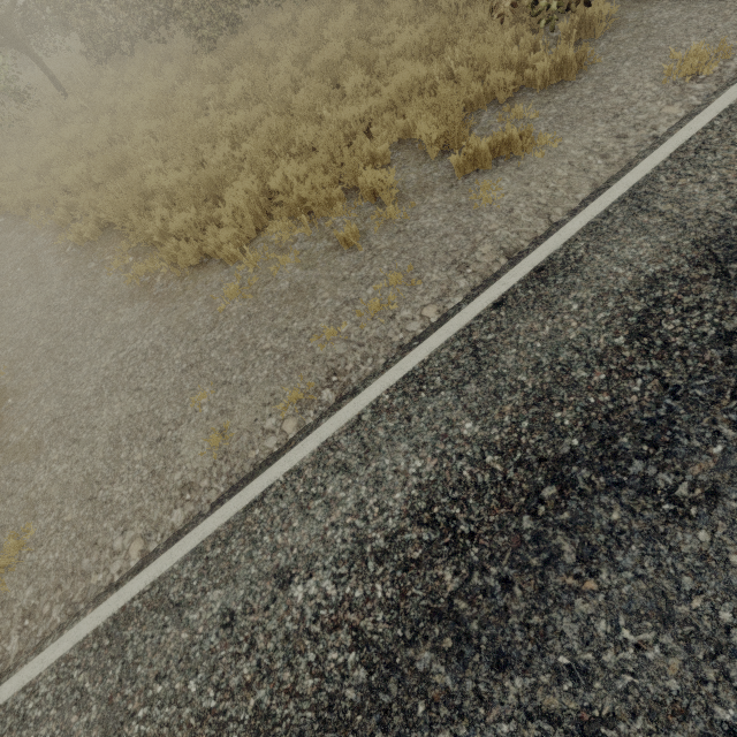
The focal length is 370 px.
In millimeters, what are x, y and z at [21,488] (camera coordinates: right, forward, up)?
(-4453, 4727, -1544)

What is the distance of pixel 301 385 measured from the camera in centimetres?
420

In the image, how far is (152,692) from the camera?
9.52 ft

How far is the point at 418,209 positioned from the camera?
5.06 metres

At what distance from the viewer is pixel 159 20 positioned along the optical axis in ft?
37.3

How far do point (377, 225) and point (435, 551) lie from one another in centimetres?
407

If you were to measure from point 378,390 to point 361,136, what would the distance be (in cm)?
486

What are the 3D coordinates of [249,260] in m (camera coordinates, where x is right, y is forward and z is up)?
(-1.76, 5.45, 1.59)

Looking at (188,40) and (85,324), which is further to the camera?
(188,40)

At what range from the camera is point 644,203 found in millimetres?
3789

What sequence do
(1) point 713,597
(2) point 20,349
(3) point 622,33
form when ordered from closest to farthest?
(1) point 713,597 < (3) point 622,33 < (2) point 20,349

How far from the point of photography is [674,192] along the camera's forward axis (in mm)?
3732

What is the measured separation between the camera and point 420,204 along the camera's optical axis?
5.09 meters

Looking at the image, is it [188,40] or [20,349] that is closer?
[20,349]

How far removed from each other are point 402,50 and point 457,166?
3.87 m

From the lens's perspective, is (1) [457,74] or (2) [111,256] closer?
(1) [457,74]

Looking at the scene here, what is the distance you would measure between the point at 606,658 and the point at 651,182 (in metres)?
4.36

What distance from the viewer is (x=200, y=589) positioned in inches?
126

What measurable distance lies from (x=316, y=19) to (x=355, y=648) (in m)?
12.2

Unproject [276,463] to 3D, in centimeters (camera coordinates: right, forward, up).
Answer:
(-90, 363, -94)

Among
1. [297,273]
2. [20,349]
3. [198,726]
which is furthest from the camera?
[20,349]

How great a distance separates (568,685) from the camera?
2186mm

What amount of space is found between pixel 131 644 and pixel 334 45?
10.8m
